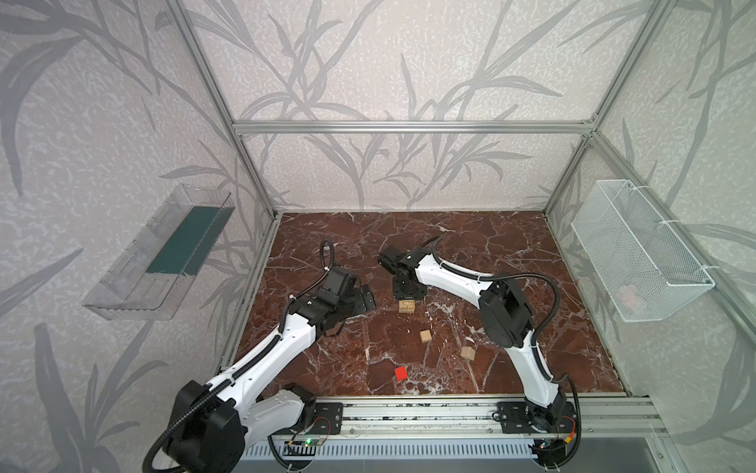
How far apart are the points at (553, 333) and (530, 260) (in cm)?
28.2
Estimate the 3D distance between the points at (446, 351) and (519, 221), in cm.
64.2
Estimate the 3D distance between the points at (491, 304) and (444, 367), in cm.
39.9
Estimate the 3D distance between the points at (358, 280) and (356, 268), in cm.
38.8
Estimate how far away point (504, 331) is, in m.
0.543
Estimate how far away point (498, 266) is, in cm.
107.2
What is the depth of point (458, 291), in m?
0.616
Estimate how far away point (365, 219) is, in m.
1.224
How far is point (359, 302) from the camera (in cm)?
74.4
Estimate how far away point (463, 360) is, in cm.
85.1
